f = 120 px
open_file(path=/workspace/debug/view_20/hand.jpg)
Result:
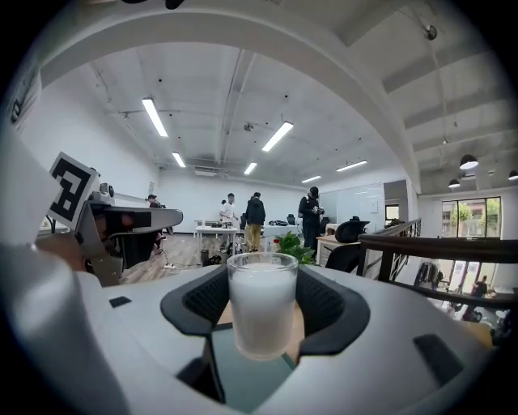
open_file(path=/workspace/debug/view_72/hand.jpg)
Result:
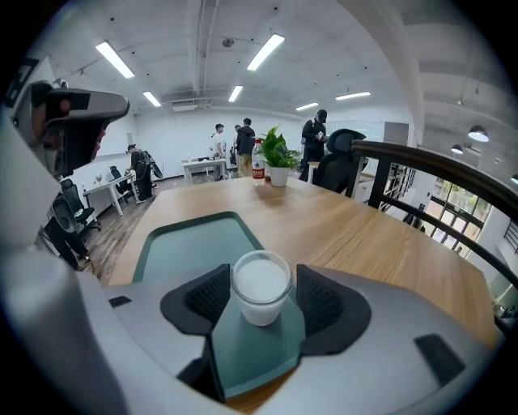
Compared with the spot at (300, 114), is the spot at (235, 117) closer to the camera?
yes
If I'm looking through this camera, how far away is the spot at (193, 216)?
0.35m, roughly.
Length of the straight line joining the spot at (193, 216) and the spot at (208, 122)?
I'd say 6.03m.
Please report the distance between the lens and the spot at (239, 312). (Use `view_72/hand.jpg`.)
Its depth is about 0.14m.
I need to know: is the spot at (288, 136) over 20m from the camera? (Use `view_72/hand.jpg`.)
no
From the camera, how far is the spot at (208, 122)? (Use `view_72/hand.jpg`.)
4.57m.
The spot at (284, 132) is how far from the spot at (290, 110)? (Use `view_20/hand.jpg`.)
The distance is about 0.95m.
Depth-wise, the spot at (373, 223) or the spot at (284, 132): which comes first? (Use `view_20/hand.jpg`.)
It's the spot at (284, 132).
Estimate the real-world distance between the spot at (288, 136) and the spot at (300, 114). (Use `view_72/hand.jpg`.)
roughly 1.48m
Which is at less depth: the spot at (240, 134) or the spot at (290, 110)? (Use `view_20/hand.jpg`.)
The spot at (290, 110) is nearer the lens.
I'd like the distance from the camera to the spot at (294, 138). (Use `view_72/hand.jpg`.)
Looks like 6.28m.
